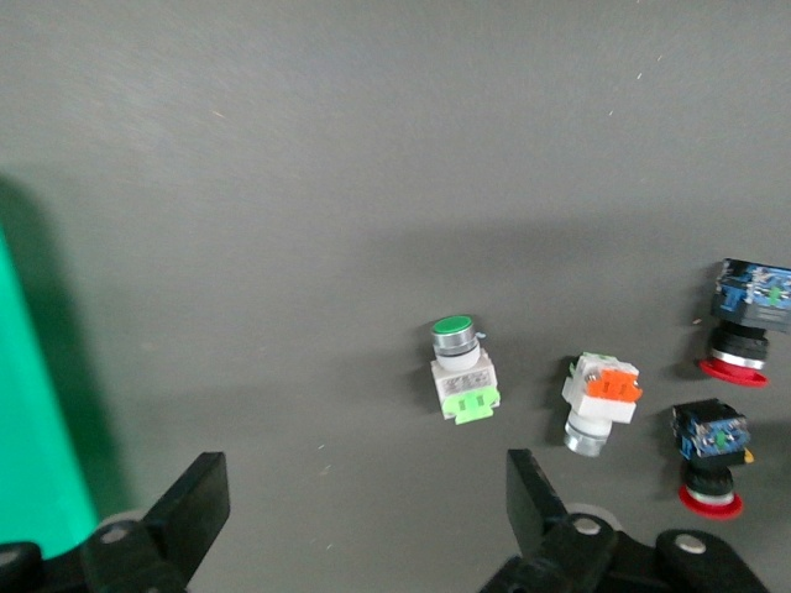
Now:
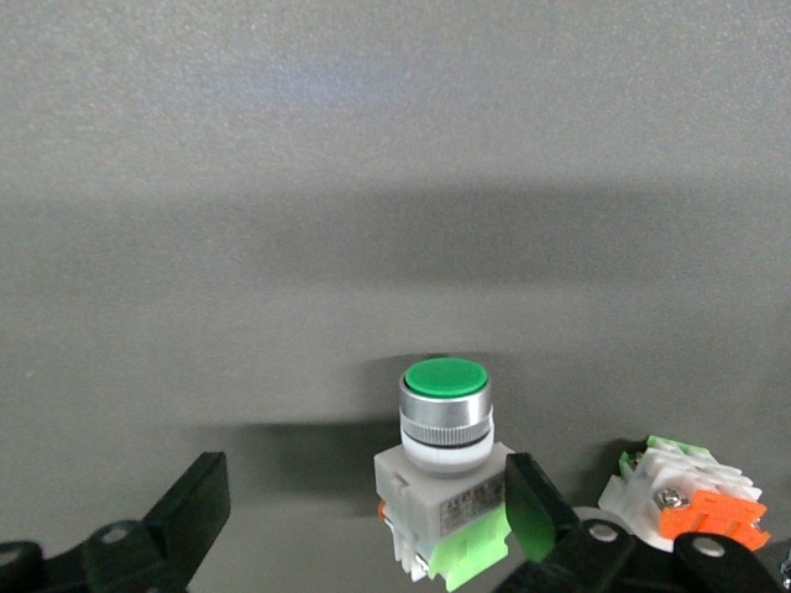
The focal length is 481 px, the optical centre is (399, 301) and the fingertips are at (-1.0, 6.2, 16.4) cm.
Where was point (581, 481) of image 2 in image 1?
[551, 382]
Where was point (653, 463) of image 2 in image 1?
[582, 362]
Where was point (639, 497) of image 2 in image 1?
[578, 382]
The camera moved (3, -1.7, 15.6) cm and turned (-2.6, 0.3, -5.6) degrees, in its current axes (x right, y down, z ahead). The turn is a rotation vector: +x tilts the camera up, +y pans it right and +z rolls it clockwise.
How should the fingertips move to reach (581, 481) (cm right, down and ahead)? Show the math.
Same point in image 1: (551, 382)
Lens distortion: small
With the camera's turn undone = (551, 382) rotated by (2.6, -0.3, 5.6) degrees = (540, 374)
Parallax in y = 374 − 481 = -107 px
Pixels from centre = 374 − 301 = 73 px
Depth = (focal length × move down − pixels from centre × move ahead) / parallax = (481 × (-1.7) − 73 × 15.6) / (-107) = (-817.7 − 1138.8) / (-107) = -1956.5 / (-107) = 18.3 cm
Right of the camera = (x − centre x) × depth / focal length = (581 − 399) × 18.3 / 481 = 6.9 cm
Down from the camera = (y − centre y) × depth / focal length = (481 − 301) × 18.3 / 481 = 6.8 cm
Offset = (right, down, depth) − fingertips = (6.9, 6.8, 18.3) − (-1.0, 6.2, 16.4) = (7.9, 0.6, 1.9) cm
Would the fingertips close on that exact spot? no
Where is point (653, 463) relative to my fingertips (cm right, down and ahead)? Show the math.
Same point in image 1: (582, 362)
Lens distortion: small
With the camera's turn undone = (582, 362) rotated by (2.6, -0.3, 5.6) degrees = (572, 357)
Parallax in y = 357 − 463 = -106 px
Pixels from centre = 357 − 301 = 56 px
Depth = (focal length × move down − pixels from centre × move ahead) / parallax = (481 × (-1.7) − 56 × 15.6) / (-106) = (-817.7 − 873.6) / (-106) = -1691.3 / (-106) = 16.0 cm
Right of the camera = (x − centre x) × depth / focal length = (653 − 399) × 16.0 / 481 = 8.4 cm
Down from the camera = (y − centre y) × depth / focal length = (463 − 301) × 16.0 / 481 = 5.4 cm
Offset = (right, down, depth) − fingertips = (8.4, 5.4, 16.0) − (-1.0, 6.2, 16.4) = (9.4, -0.8, -0.4) cm
Would the fingertips close on that exact spot? no
